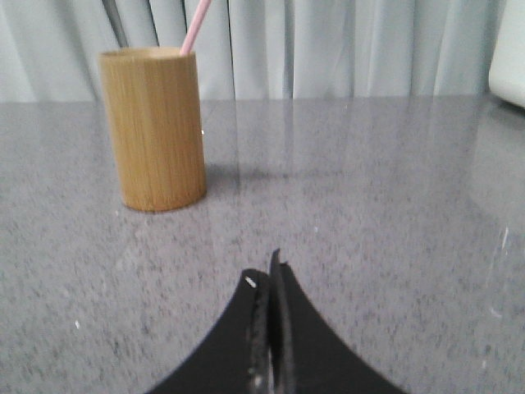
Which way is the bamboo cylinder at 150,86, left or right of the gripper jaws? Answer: I'd say left.
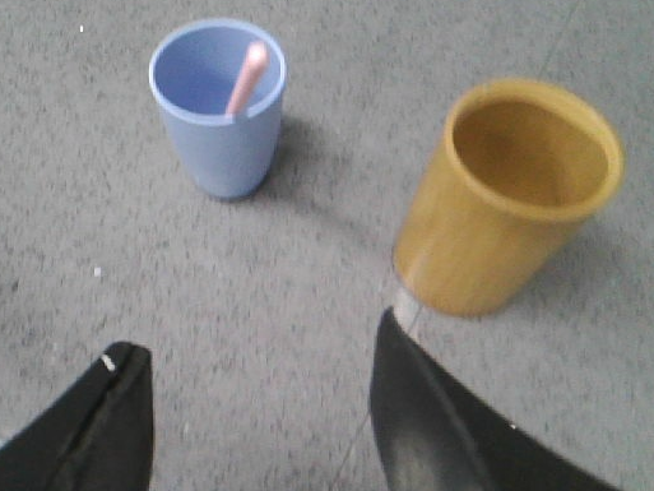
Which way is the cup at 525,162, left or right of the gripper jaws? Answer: I'd say right.
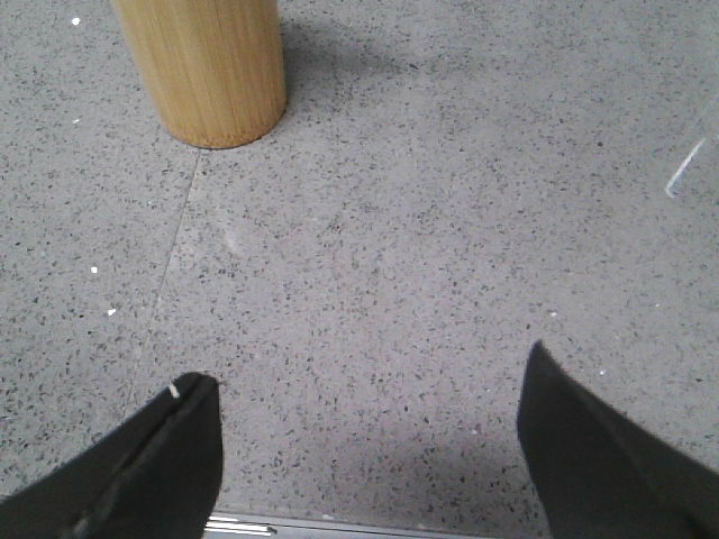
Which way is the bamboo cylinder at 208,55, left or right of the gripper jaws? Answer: I'd say left.
